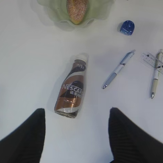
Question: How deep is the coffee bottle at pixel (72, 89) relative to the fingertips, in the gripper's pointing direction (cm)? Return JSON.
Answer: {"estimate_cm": 25.6}

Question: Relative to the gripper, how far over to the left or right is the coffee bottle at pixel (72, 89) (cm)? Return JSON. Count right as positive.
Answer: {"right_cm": -0.9}

